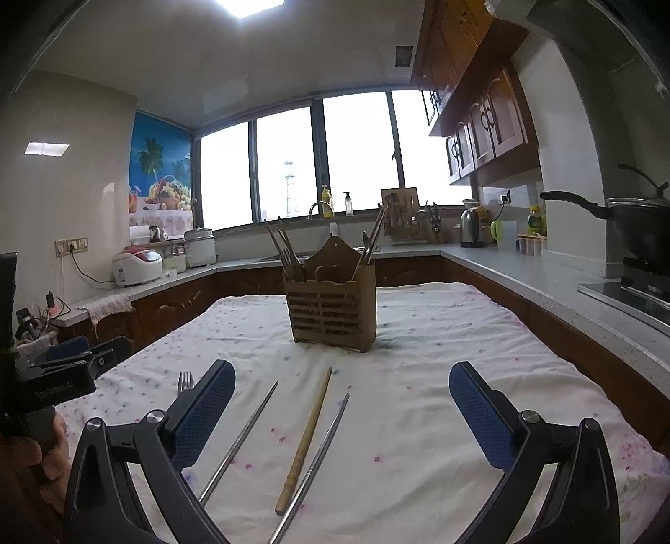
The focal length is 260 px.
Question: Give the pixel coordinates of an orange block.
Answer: I can't tell, because I don't see any orange block.

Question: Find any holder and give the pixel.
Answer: (x=330, y=312)

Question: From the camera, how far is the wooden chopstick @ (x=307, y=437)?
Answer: ~0.22 m

